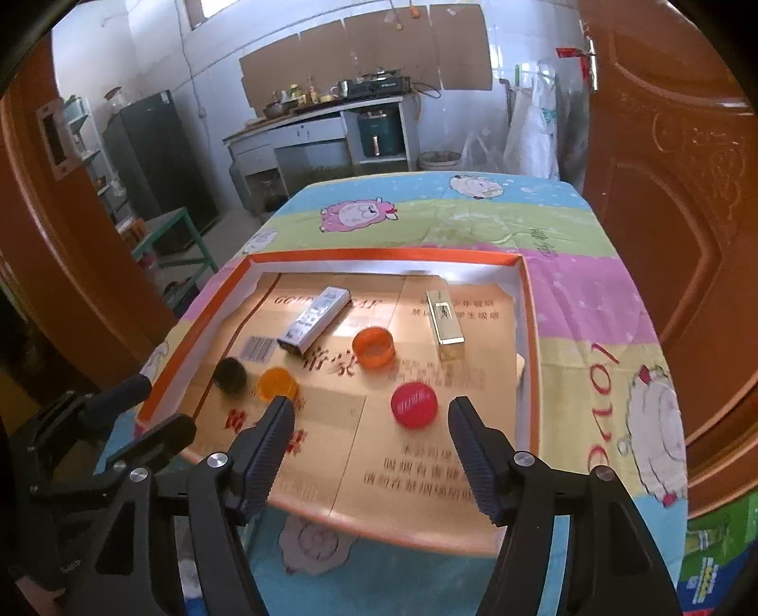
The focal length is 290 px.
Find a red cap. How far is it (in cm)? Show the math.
Pixel: (414, 401)
Endpoints: (408, 382), (420, 427)
Size in the image = √((420 − 408)² + (427 − 382)²) = 47 px
True size ≈ 3.0 cm
Depth = focal length × true size / size in the image = 290 × 3.0 / 47 = 18.5 cm
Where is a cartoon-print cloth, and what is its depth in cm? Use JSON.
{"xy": [609, 398], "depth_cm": 15.8}
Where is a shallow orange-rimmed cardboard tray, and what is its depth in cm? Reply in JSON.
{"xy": [359, 473], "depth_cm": 16.5}
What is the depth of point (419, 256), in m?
0.261
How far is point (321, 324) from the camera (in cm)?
24.3
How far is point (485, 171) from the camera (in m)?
1.024
